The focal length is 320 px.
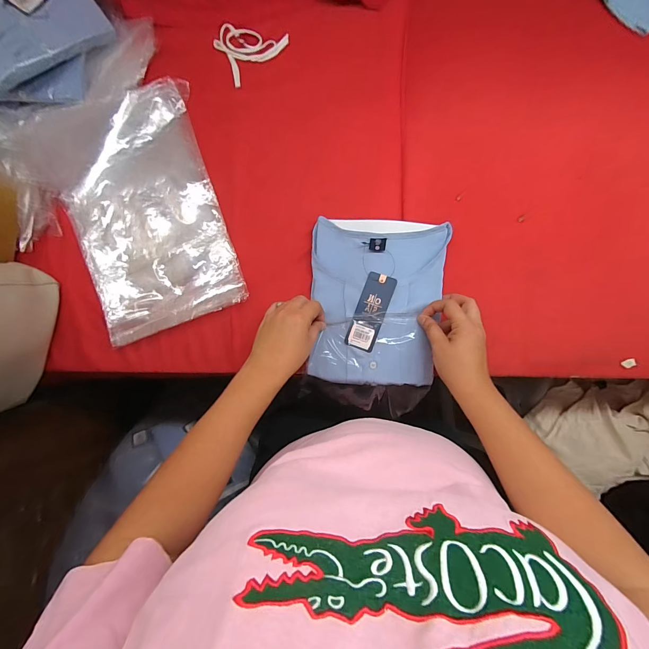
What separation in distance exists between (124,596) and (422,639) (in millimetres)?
221

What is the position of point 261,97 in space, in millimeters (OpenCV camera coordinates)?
(-110, -396, 565)

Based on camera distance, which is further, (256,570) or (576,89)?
(576,89)

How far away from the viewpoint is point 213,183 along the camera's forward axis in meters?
0.550

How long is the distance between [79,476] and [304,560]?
898 mm

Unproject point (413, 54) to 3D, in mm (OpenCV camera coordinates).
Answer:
(148, -447, 538)

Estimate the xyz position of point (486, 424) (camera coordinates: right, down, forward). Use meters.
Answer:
(0.199, 0.124, 0.399)

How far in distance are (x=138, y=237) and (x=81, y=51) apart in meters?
0.302

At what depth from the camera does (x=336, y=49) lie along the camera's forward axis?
0.557 meters

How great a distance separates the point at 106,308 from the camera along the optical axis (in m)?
0.550

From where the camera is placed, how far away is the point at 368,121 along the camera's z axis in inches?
21.87

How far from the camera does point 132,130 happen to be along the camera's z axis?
0.565 meters

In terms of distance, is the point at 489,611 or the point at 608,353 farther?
the point at 608,353

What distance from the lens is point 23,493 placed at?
67.5 centimetres

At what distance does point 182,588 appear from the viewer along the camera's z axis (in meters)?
0.210

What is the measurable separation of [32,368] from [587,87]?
1.009m

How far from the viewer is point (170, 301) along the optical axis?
552 mm

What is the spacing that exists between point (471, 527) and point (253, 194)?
54.3 cm

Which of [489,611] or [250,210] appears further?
[250,210]

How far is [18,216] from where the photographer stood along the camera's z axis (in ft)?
1.780

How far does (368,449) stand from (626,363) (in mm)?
477
